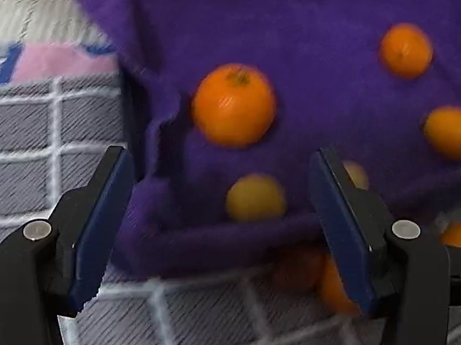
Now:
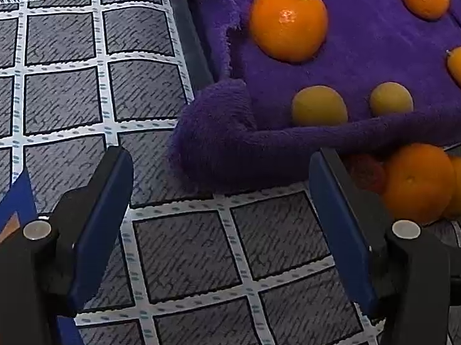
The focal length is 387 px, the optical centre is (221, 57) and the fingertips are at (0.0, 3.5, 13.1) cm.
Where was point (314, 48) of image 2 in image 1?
[260, 132]
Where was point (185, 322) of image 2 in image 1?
out of view
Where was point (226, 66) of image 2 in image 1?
[152, 165]
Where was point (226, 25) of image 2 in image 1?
[161, 120]
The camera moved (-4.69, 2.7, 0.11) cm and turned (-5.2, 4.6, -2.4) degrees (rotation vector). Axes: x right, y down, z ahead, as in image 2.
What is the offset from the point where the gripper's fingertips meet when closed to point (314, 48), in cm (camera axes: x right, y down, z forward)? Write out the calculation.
Same point in image 1: (260, 132)
Lens distortion: small
With the camera's turn undone = (260, 132) rotated by (5.2, -4.6, 2.4) degrees = (226, 97)
Parallax in x = 226 - 314 = -88 px
Pixels from centre = 226 - 221 = 5 px
Depth = (focal length * move right - pixels from centre * move ahead) / parallax = (387 * (-4.69) - 5 * 0.11) / (-88) = (-1815.03 - 0.55) / (-88) = -1815.58 / (-88) = 20.6 cm
Right of the camera = (x - centre x) * depth / focal length = (314 - 221) * 20.6 / 387 = 5.0 cm
Down from the camera = (y - centre y) * depth / focal length = (48 - 57) * 20.6 / 387 = -0.5 cm
Offset = (right, down, depth) - fingertips = (5.0, -0.5, 20.6) - (0.0, 3.5, 13.1) = (5.0, -4.0, 7.5) cm
Between the fingers? no
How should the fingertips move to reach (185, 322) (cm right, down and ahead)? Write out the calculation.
Same point in image 1: out of view, so can't triangulate
Depth by eye: about 11.8 cm
Right of the camera: about -1.3 cm
Down from the camera: about 9.8 cm
Offset = (right, down, depth) - fingertips = (-1.3, 9.8, 11.8) - (0.0, 3.5, 13.1) = (-1.3, 6.3, -1.3) cm
Between the fingers? no
